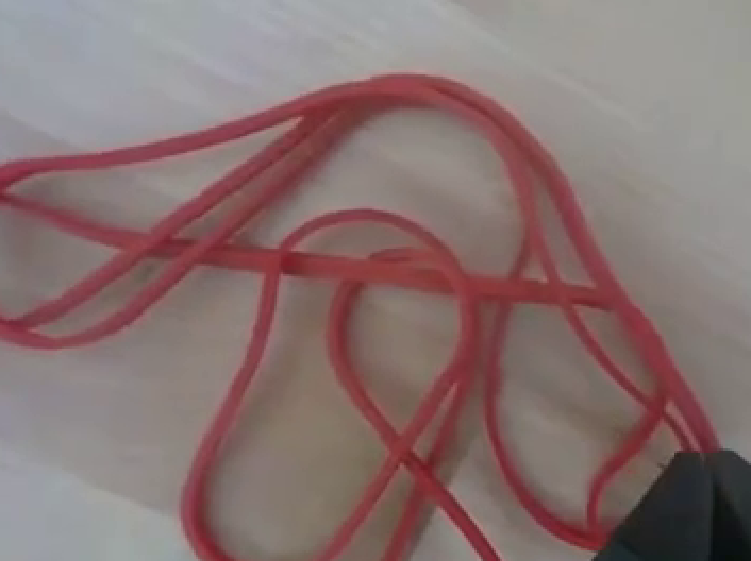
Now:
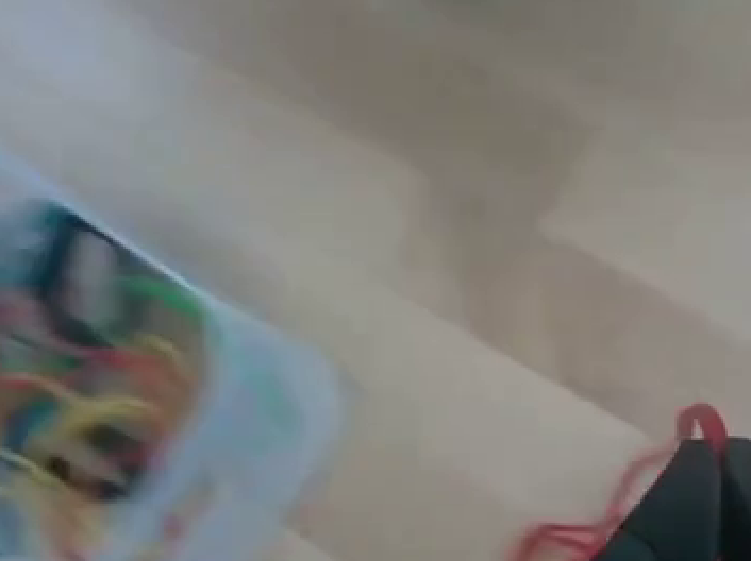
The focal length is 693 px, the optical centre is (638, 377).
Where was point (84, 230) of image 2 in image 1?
out of view
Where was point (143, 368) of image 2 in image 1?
out of view
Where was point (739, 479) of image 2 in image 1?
on the gripper
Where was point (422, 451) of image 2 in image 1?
out of view
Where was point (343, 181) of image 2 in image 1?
out of view
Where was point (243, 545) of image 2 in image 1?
out of view
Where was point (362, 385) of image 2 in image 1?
out of view
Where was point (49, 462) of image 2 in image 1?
out of view
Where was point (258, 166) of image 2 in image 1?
out of view
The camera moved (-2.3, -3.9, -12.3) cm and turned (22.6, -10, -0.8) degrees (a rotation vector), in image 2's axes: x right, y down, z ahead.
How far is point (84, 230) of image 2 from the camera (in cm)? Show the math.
Match in image 1: out of view, so can't triangulate
Depth by eye ~ 25.1 cm
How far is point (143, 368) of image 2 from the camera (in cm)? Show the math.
Match in image 1: out of view, so can't triangulate
Depth by eye ~ 23.5 cm
